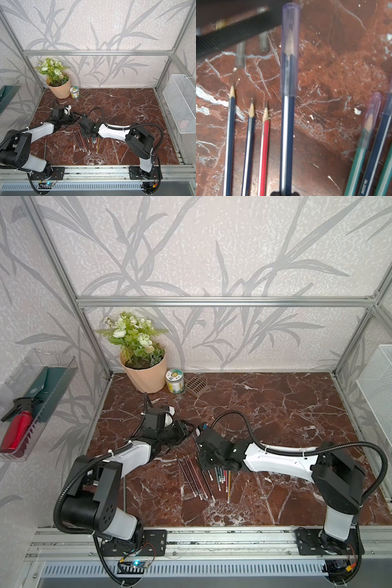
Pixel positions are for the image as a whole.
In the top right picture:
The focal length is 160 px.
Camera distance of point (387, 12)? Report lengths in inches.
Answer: 6.6 in.
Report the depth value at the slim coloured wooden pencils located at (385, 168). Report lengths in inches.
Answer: 5.4 in.
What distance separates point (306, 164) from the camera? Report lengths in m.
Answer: 0.154 m.
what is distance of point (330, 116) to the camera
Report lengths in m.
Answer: 0.158 m.
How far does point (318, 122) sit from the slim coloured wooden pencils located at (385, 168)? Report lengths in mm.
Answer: 65 mm.
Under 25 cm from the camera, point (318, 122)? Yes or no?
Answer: Yes.
